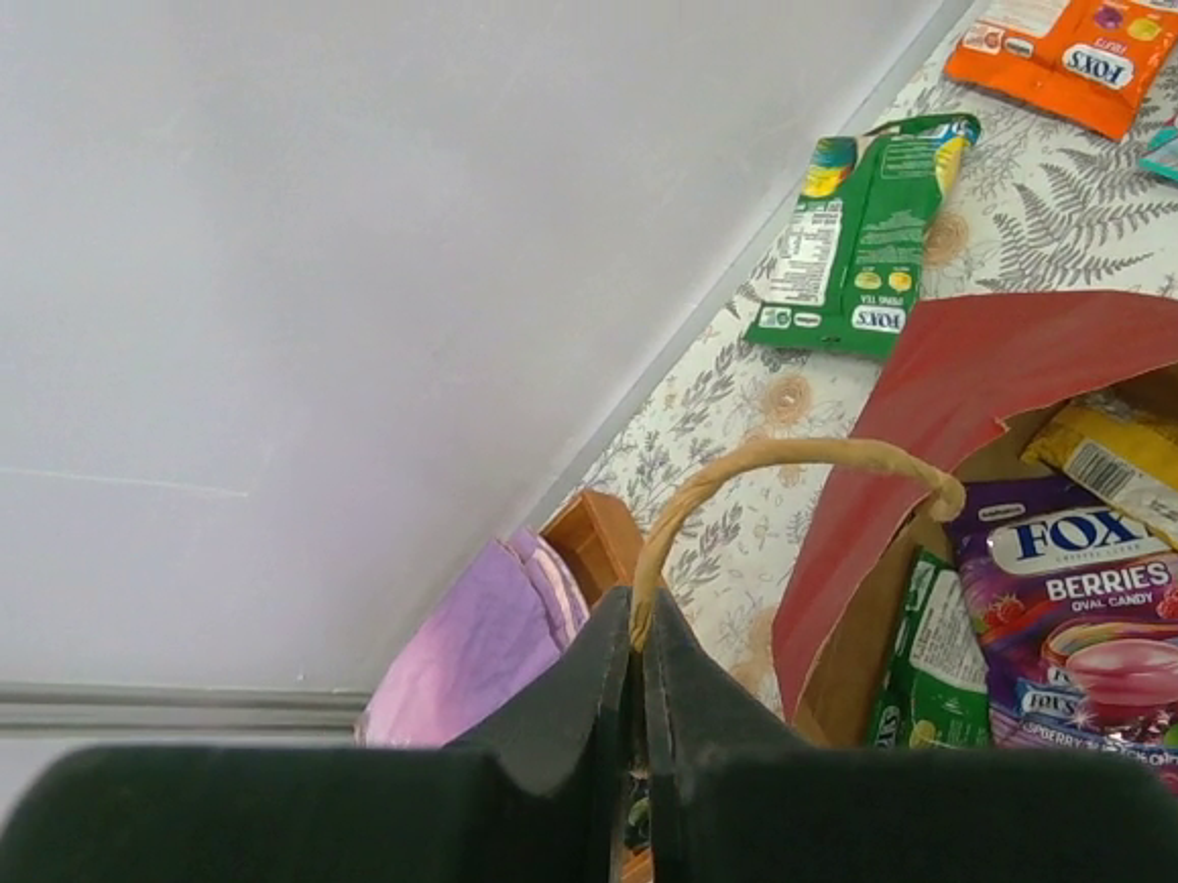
Pushing the green packet at (843, 289) from its right side in the image, would it travel toward the middle or the edge of the photo?
the middle
Which half of the frame is the better place to drop a tool that must not touch the green packet at (843, 289), left or right?
left
